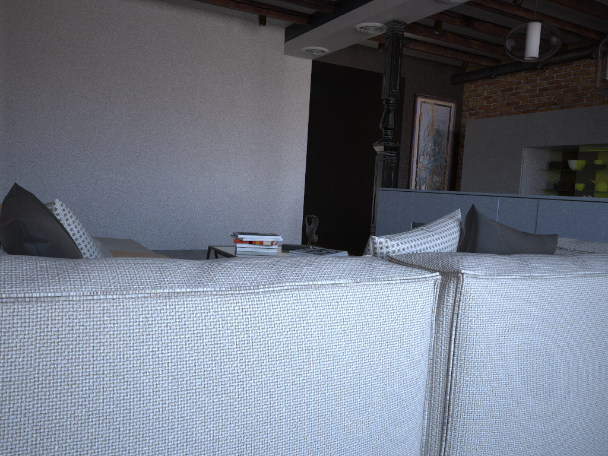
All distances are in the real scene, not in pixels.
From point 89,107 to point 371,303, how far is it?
527 centimetres

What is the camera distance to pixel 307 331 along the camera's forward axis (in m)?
0.93

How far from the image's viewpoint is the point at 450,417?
3.75 feet

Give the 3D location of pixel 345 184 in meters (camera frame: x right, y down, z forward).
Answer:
(0.69, -0.78, 8.70)

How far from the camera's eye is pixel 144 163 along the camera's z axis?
582cm

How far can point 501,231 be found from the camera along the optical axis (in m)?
1.58

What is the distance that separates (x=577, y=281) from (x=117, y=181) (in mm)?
5194

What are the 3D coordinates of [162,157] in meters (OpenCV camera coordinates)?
(-1.59, -0.83, 5.90)

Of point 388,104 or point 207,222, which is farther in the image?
point 207,222

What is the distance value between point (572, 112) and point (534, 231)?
2955 millimetres

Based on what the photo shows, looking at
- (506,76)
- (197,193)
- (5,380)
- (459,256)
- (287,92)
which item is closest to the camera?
(5,380)

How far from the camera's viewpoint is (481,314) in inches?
44.8

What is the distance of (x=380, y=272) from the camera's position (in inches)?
41.7

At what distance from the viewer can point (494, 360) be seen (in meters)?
1.15

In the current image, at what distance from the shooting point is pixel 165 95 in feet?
19.2

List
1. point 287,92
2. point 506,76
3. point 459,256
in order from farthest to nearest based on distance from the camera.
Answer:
1. point 506,76
2. point 287,92
3. point 459,256

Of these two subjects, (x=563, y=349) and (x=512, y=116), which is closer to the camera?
(x=563, y=349)

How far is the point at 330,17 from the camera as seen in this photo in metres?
5.51

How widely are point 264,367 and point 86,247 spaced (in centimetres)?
96

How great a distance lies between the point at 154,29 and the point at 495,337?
5561 millimetres

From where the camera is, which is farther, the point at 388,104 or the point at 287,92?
the point at 287,92

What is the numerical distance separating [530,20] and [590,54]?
9.60 feet

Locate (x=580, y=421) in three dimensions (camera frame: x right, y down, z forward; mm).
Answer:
(672, 463, 1280)
